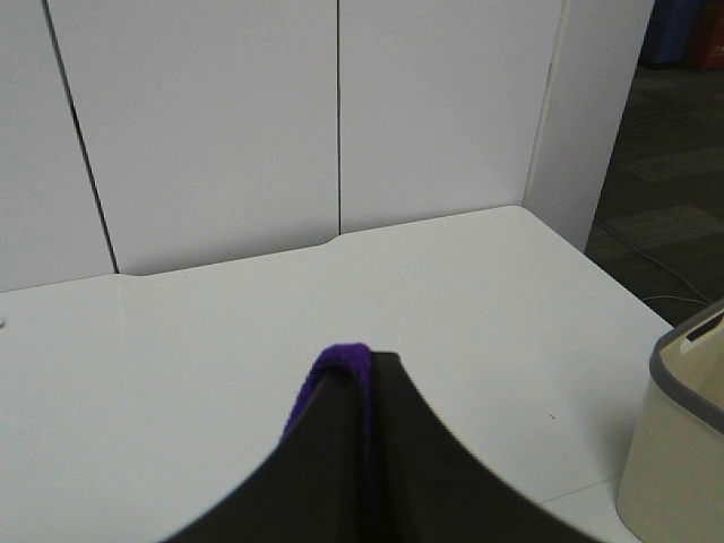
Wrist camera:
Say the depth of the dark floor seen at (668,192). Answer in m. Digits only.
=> 2.10
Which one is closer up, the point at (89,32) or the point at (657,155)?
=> point at (89,32)
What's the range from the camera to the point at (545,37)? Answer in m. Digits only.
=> 0.89
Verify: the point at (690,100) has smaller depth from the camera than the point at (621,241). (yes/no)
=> no
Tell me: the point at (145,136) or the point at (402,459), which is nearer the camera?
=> point at (402,459)
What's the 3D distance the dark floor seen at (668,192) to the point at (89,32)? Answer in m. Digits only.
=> 2.04
